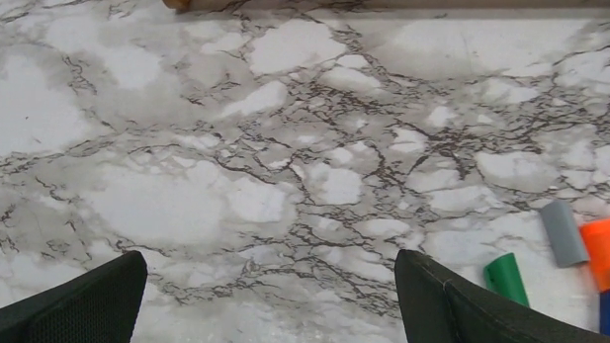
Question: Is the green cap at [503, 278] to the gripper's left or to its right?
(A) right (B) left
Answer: (A) right

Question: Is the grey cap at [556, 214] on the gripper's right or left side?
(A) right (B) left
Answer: (A) right

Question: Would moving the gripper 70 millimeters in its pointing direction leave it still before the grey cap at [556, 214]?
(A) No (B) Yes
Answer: (A) No

